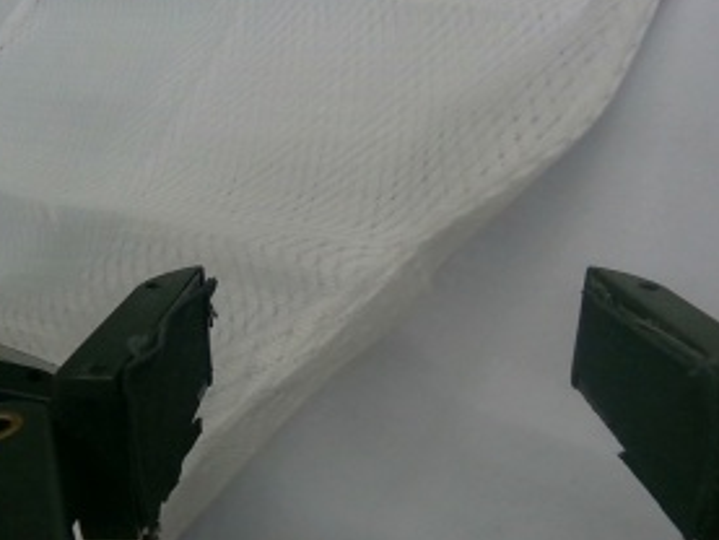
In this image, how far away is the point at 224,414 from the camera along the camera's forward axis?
18.7 centimetres

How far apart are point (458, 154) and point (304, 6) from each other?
12.4 centimetres

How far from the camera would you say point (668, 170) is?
0.180 metres

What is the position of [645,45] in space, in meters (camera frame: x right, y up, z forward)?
(0.101, 0.080, 0.202)

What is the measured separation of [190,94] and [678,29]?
206 millimetres

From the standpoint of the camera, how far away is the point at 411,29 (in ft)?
0.793

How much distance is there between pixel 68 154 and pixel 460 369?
22.6 cm

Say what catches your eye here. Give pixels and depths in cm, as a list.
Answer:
- bare cover (707, 157): 17.8 cm

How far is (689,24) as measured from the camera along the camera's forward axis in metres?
0.201

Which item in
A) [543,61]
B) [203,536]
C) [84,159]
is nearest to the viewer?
[203,536]

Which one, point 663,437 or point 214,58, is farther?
point 214,58

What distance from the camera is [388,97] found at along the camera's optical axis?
0.229 meters

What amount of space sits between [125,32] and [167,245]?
0.159 metres

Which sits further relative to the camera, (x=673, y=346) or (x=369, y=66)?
(x=369, y=66)

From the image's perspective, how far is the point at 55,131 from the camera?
0.293 meters

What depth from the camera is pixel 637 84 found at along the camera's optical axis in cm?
19.6

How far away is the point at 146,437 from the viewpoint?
0.072 metres

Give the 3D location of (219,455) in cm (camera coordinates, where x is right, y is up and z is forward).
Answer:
(-4.5, -6.0, 18.1)
